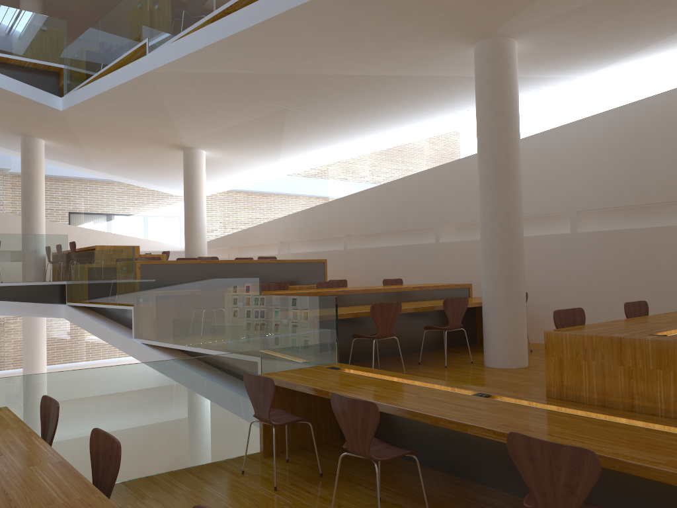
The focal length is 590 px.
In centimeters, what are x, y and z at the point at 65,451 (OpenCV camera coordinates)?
(-172, 124, 368)

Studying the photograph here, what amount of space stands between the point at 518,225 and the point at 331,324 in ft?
7.24

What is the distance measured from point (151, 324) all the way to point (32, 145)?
6.55 meters

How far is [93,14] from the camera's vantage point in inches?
502

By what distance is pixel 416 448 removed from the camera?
13.4 feet

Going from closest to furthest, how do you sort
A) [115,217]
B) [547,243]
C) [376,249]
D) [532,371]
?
[532,371] → [547,243] → [376,249] → [115,217]

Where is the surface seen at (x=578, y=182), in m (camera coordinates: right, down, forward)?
(2.90, -0.86, 7.09)

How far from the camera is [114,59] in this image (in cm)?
824

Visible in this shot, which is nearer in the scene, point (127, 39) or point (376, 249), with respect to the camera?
point (127, 39)

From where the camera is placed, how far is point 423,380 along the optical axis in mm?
3985

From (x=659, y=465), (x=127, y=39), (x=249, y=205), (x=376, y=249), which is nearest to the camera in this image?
(x=659, y=465)

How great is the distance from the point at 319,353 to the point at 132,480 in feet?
5.41

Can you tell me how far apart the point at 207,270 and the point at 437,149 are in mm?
3909

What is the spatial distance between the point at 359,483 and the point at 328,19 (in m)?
4.04

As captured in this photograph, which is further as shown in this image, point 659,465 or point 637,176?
point 637,176

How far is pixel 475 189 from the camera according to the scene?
27.2 feet

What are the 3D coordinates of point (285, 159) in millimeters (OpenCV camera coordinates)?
(-1066, -1888, 11747)

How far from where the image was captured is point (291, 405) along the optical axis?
449 cm

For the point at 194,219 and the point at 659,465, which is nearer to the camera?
the point at 659,465

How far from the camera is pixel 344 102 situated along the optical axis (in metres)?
8.23

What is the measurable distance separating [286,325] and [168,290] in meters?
2.29

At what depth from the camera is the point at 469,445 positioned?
12.3 ft

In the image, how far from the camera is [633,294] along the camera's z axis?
6.58 meters
